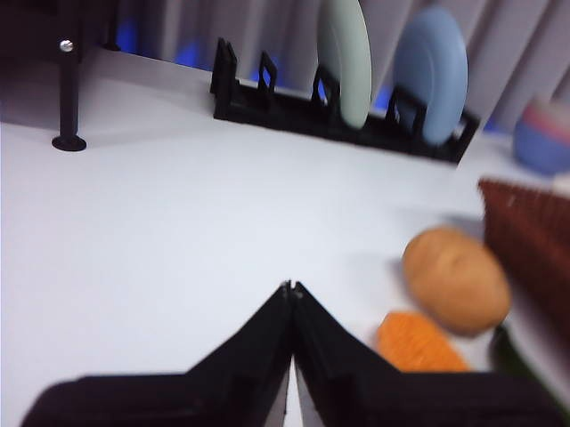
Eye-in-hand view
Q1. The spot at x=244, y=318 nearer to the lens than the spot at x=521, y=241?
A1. Yep

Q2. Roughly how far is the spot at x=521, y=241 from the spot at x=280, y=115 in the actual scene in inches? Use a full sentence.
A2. The estimated distance from the spot at x=280, y=115 to the spot at x=521, y=241 is 13.2 inches.

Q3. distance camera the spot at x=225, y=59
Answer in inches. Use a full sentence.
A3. From the lens, the spot at x=225, y=59 is about 20.5 inches away.

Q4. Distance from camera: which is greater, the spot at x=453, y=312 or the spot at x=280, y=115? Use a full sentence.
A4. Between the spot at x=453, y=312 and the spot at x=280, y=115, the greater distance from the camera belongs to the spot at x=280, y=115.

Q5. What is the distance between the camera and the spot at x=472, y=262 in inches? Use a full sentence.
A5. From the lens, the spot at x=472, y=262 is about 11.7 inches away.

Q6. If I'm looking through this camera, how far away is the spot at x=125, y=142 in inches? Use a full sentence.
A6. The spot at x=125, y=142 lies at roughly 16.2 inches from the camera.

